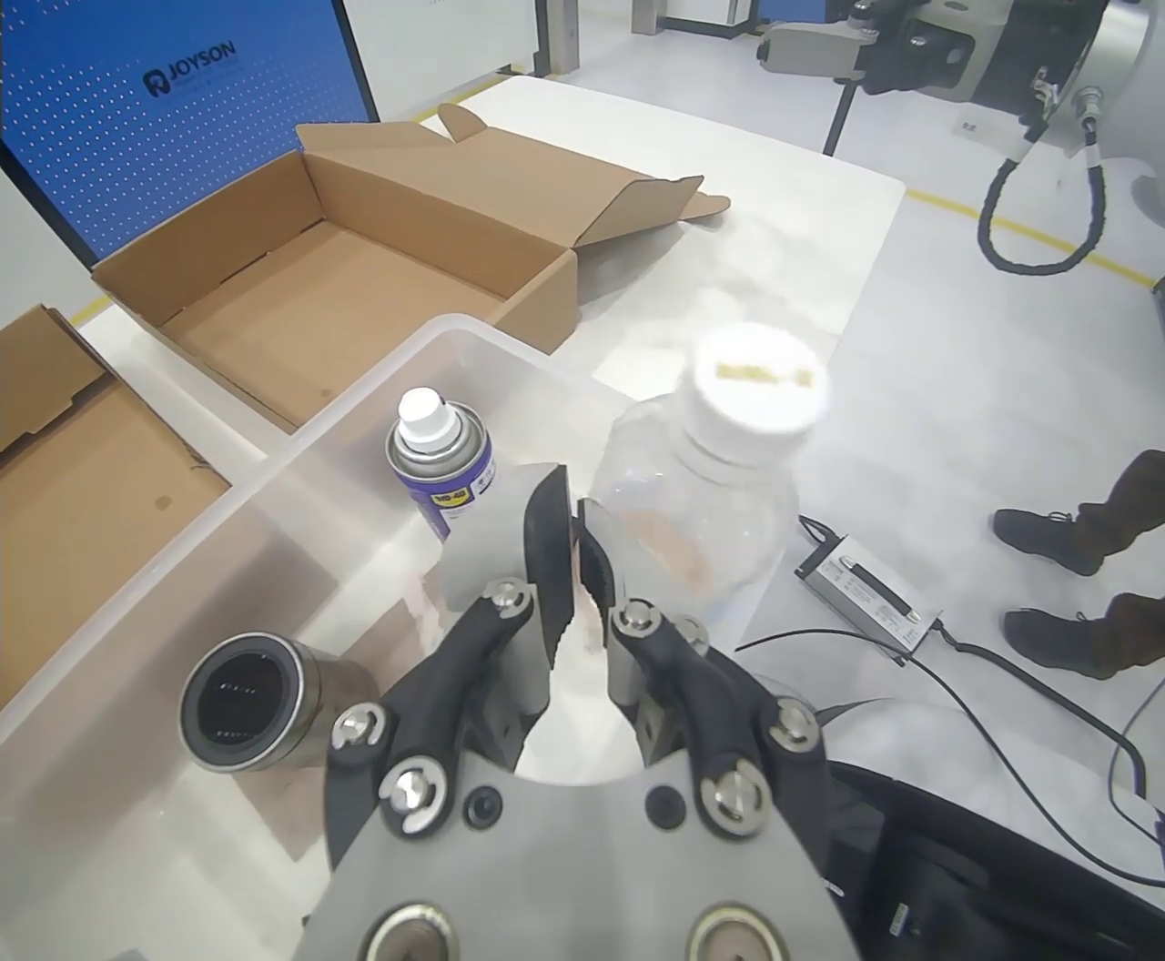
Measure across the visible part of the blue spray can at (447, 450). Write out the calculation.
Physical size ≈ 4.0 cm
Opposite edges: (401, 482), (483, 426)
Apparent size = √((483 − 401)² + (482 − 426)²) = 99 px
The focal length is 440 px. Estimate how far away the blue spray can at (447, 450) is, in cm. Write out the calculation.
Depth = focal length × physical size ÷ apparent size = 440 × 4.0 ÷ 99 = 17.8 cm
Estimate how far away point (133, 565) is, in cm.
25.8
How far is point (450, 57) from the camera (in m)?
2.314
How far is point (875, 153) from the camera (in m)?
2.116
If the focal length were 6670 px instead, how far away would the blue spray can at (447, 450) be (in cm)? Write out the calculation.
Depth = focal length × physical size ÷ apparent size = 6670 × 4.0 ÷ 99 = 269.5 cm
